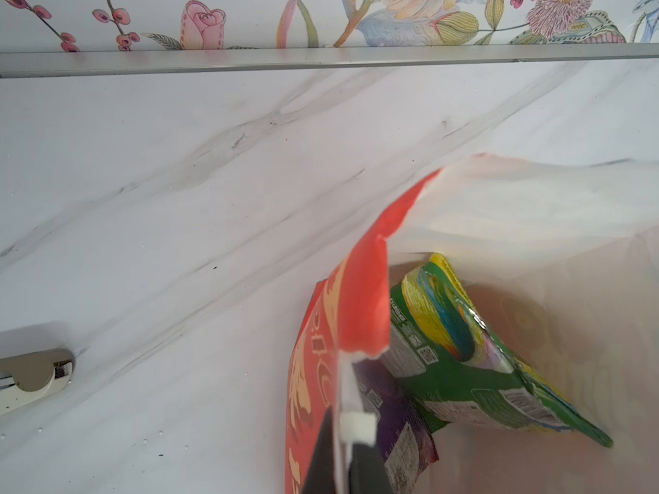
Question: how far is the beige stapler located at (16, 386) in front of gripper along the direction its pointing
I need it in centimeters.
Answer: Roughly 10.9 centimetres ahead of the tips.

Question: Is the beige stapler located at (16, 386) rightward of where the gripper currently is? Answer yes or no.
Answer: no

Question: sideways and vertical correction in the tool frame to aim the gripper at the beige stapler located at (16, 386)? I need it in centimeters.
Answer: Go 24.2 centimetres left and 11.2 centimetres down.

